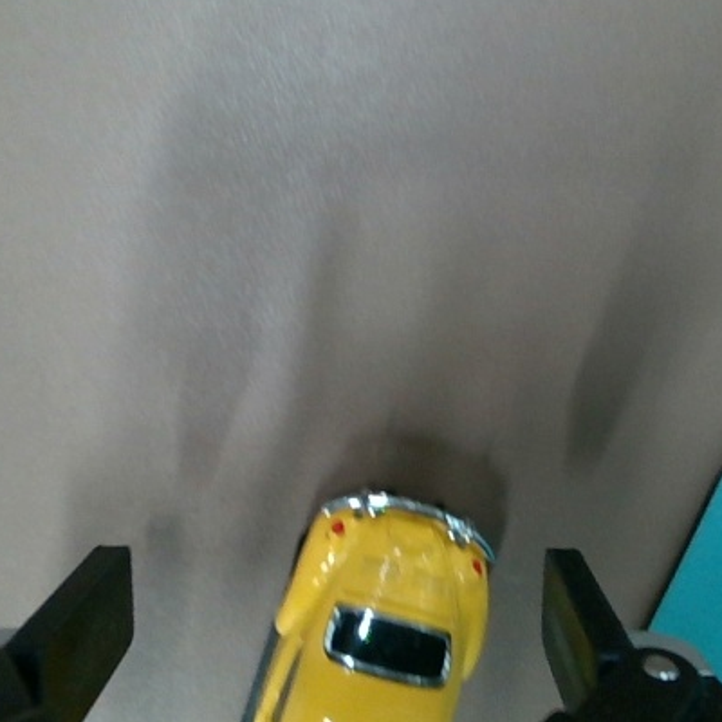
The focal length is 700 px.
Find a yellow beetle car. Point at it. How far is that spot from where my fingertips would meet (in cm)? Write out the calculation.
Where the fingertips would meet: pixel (340, 566), depth: about 16.4 cm
Yellow beetle car: pixel (381, 620), depth: about 14.1 cm
Ahead = object depth - fingertip depth = 14.1 - 16.4 = -2.3 cm
Right of the fingertips: about 1.0 cm
Down from the fingertips: about 0.2 cm
Distance = sqrt(ahead^2 + right^2 + down^2) = sqrt((-2.3)^2 + 1.0^2 + 0.2^2) = 2.5 cm
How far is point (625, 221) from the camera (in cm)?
16.3
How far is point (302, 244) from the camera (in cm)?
16.2
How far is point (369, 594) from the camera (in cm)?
14.2
